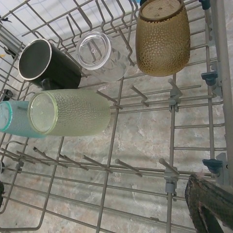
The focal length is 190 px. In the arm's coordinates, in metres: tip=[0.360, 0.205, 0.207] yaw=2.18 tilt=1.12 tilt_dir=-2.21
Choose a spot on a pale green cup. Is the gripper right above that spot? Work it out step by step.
Pale green cup: at (73, 112)
Spot straight below the gripper: (181, 215)
Gap right in the image ≈ -0.084 m
Gap up in the image ≈ 0.119 m
Image right, in the arm's axes = (cos(yaw), sin(yaw)) = (cos(2.18), sin(2.18)) = (-0.572, 0.820)
Image up, in the arm's axes = (-sin(yaw), cos(yaw)) = (-0.820, -0.572)
Move = gap right · image right + gap up · image up = -0.084 · (-0.572, 0.820) + 0.119 · (-0.820, -0.572) = (-0.050, -0.137) m
New position = tip + move = (0.360, 0.205) + (-0.050, -0.137) = (0.310, 0.068) m
Distance to move = √((-0.050)² + (-0.137)²) = 0.146 m
Lined up (within 0.02 m)? 0.146 ≥ 0.02, so no
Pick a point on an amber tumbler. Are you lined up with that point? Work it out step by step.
Amber tumbler: at (163, 36)
Spot straight below the gripper: (181, 215)
Gap right in the image ≈ 0.049 m, ignoring height (the point only appears left of the landing spot because of the viewpoint)
Gap up in the image ≈ 0.175 m
Image right, in the arm's axes = (cos(yaw), sin(yaw)) = (cos(2.18), sin(2.18)) = (-0.572, 0.820)
Image up, in the arm's axes = (-sin(yaw), cos(yaw)) = (-0.820, -0.572)
Move = gap right · image right + gap up · image up = 0.049 · (-0.572, 0.820) + 0.175 · (-0.820, -0.572) = (-0.172, -0.060) m
New position = tip + move = (0.360, 0.205) + (-0.172, -0.060) = (0.188, 0.145) m
Distance to move = √((-0.172)² + (-0.060)²) = 0.182 m
Lined up (within 0.02 m)? 0.182 ≥ 0.02, so no
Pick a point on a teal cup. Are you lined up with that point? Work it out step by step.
Teal cup: at (10, 119)
Spot straight below the gripper: (181, 215)
Gap right in the image ≈ -0.212 m
Gap up in the image ≈ 0.148 m
Image right, in the arm's axes = (cos(yaw), sin(yaw)) = (cos(2.18), sin(2.18)) = (-0.572, 0.820)
Image up, in the arm's axes = (-sin(yaw), cos(yaw)) = (-0.820, -0.572)
Move = gap right · image right + gap up · image up = -0.212 · (-0.572, 0.820) + 0.148 · (-0.820, -0.572) = (0.000, -0.258) m
New position = tip + move = (0.360, 0.205) + (0.000, -0.258) = (0.360, -0.053) m
Distance to move = √(0.000² + (-0.258)²) = 0.258 m
Lined up (within 0.02 m)? 0.258 ≥ 0.02, so no
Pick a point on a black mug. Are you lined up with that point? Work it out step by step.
Black mug: at (51, 63)
Spot straight below the gripper: (181, 215)
Gap right in the image ≈ -0.123 m
Gap up in the image ≈ 0.225 m
Image right, in the arm's axes = (cos(yaw), sin(yaw)) = (cos(2.18), sin(2.18)) = (-0.572, 0.820)
Image up, in the arm's axes = (-sin(yaw), cos(yaw)) = (-0.820, -0.572)
Move = gap right · image right + gap up · image up = -0.123 · (-0.572, 0.820) + 0.225 · (-0.820, -0.572) = (-0.114, -0.230) m
New position = tip + move = (0.360, 0.205) + (-0.114, -0.230) = (0.246, -0.025) m
Distance to move = √((-0.114)² + (-0.230)²) = 0.257 m
Lined up (within 0.02 m)? 0.257 ≥ 0.02, so no
